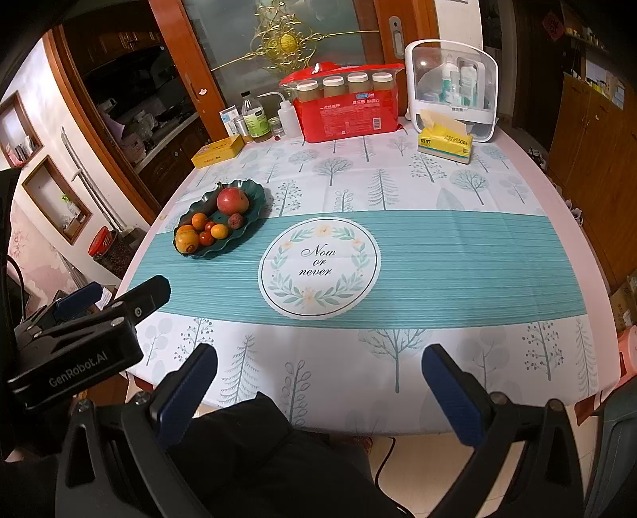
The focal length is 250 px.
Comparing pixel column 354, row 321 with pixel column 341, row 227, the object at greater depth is pixel column 341, row 227.
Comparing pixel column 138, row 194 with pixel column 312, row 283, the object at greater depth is pixel column 138, row 194.
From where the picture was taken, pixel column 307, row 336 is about 0.329 m away.
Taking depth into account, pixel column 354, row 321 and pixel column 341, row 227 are 0.181 m apart.
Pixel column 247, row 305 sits 0.377 m from the camera.
